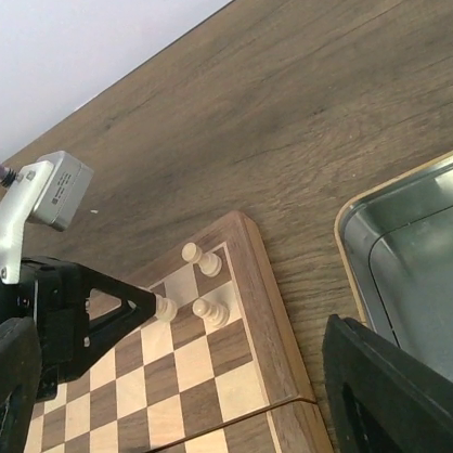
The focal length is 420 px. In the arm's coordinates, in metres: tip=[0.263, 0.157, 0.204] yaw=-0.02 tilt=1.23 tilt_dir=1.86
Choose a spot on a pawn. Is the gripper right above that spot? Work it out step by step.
Pawn: at (208, 260)
Where the gripper would land: (433, 447)
Error right in the image ~ -0.101 m
Error up in the image ~ 0.125 m
Image right, in the arm's axes = (cos(yaw), sin(yaw)) = (cos(-0.02), sin(-0.02)) = (1.000, -0.020)
Image up, in the arm's axes = (-sin(yaw), cos(yaw)) = (0.020, 1.000)
Move = error right * image right + error up * image up = -0.101 * (1.000, -0.020) + 0.125 * (0.020, 1.000) = (-0.099, 0.127) m
New position = tip + move = (0.263, 0.157) + (-0.099, 0.127) = (0.164, 0.284) m
Distance to move = sqrt((-0.099)**2 + 0.127**2) = 0.161 m
Lined up (within 0.02 m)? 0.161 >= 0.02, so no
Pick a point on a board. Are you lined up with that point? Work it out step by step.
Board: at (181, 377)
Where the gripper would land: (433, 447)
Error right in the image ~ -0.138 m
Error up in the image ~ 0.051 m
Image right, in the arm's axes = (cos(yaw), sin(yaw)) = (cos(-0.02), sin(-0.02)) = (1.000, -0.020)
Image up, in the arm's axes = (-sin(yaw), cos(yaw)) = (0.020, 1.000)
Move = error right * image right + error up * image up = -0.138 * (1.000, -0.020) + 0.051 * (0.020, 1.000) = (-0.137, 0.054) m
New position = tip + move = (0.263, 0.157) + (-0.137, 0.054) = (0.126, 0.211) m
Distance to move = sqrt((-0.137)**2 + 0.054**2) = 0.147 m
Lined up (within 0.02 m)? 0.147 >= 0.02, so no
